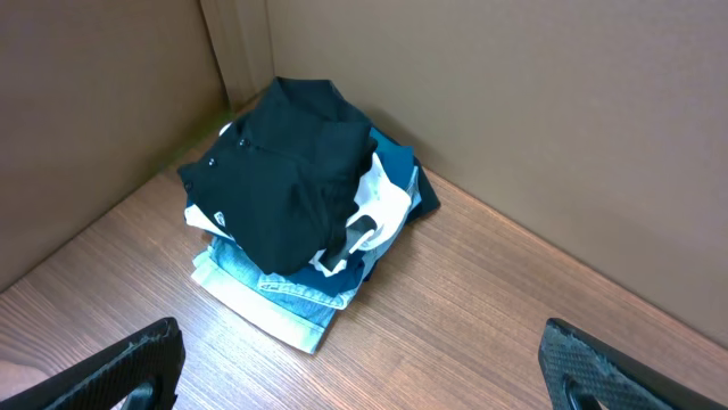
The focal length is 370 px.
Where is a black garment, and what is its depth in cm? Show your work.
Position in the image: (271, 183)
Edges: (230, 235), (361, 113)
Size in the image = sqrt((361 - 230)^2 + (235 - 113)^2) = 179 px
Physical size ≈ 19.8 cm
Depth = focal length * physical size / size in the image = 370 * 19.8 / 179 = 40.9 cm
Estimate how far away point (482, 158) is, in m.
0.543
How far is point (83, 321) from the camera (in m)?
0.470
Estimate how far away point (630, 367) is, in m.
0.067
